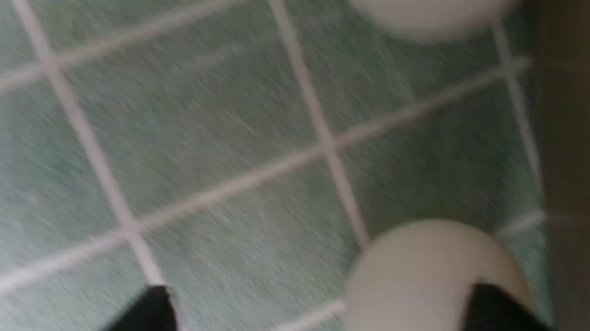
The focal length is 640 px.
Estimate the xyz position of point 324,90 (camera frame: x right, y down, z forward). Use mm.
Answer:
(6, -16, 137)

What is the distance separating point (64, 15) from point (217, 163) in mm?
41

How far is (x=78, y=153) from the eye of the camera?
0.130 metres

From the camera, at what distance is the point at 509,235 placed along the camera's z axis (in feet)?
0.501

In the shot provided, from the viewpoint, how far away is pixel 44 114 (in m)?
0.127

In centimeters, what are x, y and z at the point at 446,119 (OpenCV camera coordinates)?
(3.4, -1.0, 14.4)

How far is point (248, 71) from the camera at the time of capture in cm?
13.4

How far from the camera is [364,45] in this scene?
5.41 inches

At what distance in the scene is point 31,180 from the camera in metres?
0.129

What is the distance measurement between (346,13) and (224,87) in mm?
30

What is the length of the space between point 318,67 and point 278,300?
0.053 metres

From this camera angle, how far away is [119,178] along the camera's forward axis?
132 millimetres

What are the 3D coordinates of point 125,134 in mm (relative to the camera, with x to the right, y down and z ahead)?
(-34, -6, 131)

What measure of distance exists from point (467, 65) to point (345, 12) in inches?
1.20

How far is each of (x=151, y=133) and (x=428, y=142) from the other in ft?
0.200

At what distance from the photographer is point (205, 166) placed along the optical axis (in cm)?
13.5

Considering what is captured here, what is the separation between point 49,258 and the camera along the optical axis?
133 millimetres

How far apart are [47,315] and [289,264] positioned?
0.052m
